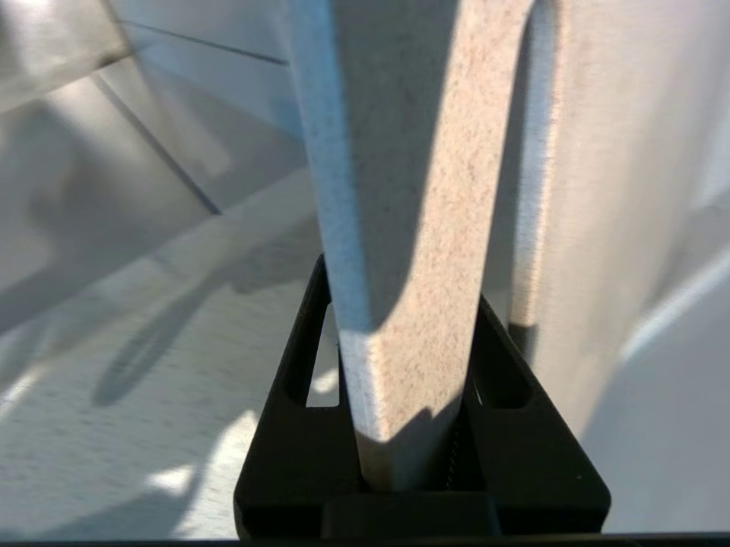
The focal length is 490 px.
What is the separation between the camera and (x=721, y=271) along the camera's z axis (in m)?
0.348

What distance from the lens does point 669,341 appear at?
1.054ft

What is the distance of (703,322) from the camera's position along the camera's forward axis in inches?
12.82

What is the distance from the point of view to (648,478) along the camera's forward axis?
271 mm

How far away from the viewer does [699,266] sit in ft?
1.154

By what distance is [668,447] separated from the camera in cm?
27.8

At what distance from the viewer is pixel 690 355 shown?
1.026ft

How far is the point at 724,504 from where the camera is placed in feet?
0.832

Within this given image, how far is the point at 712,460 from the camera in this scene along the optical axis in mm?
268
